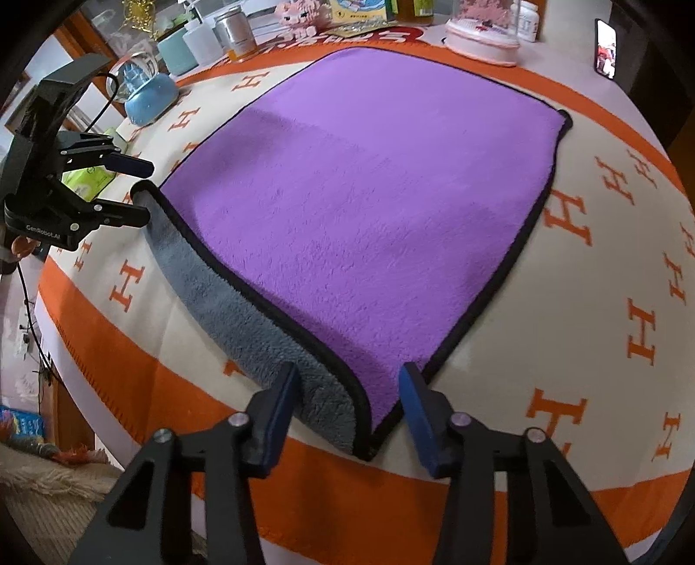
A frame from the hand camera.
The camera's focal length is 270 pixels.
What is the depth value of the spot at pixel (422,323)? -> approximately 13.4 cm
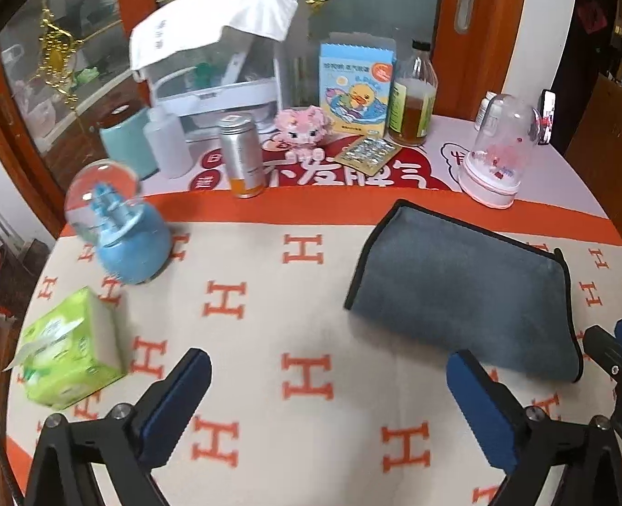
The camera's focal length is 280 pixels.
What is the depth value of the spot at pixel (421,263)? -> approximately 30.3 cm
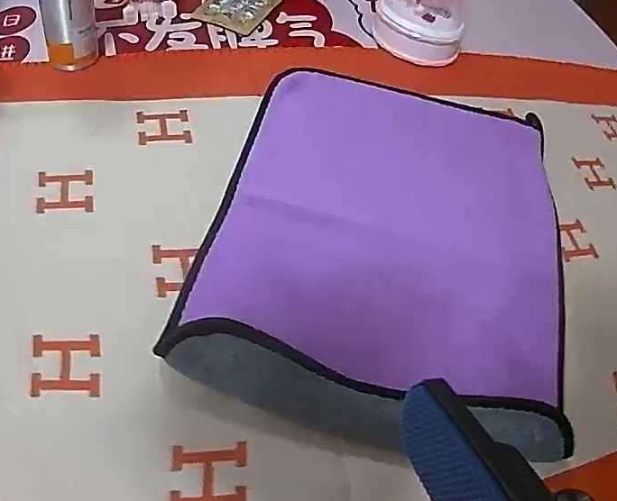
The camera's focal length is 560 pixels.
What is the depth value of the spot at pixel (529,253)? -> approximately 45.3 cm
